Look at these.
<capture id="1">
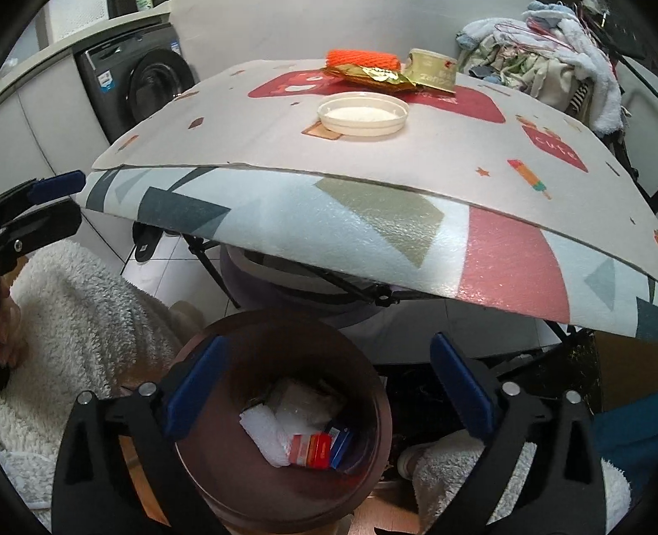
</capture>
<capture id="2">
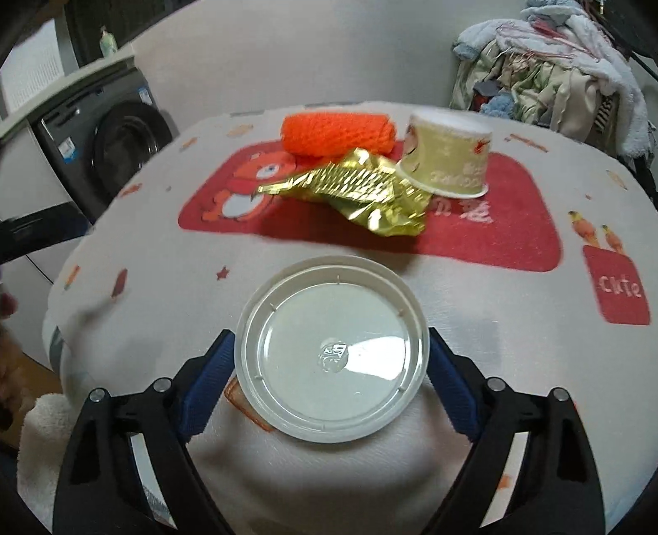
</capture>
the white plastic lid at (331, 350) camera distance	115 millimeters.
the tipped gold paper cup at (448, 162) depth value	164 millimeters.
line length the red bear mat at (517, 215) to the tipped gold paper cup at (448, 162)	80 millimeters.
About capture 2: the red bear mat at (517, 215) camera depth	173 millimeters.
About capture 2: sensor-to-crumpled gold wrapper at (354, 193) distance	166 millimeters.
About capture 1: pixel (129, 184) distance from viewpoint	215 millimeters.
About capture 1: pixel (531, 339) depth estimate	547 millimeters.
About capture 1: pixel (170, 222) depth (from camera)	177 millimeters.
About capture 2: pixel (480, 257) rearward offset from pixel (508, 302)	25 millimeters.
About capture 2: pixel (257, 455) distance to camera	104 millimeters.
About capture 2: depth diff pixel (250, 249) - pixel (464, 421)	132 millimeters.
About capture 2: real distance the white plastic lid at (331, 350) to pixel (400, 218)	91 millimeters.
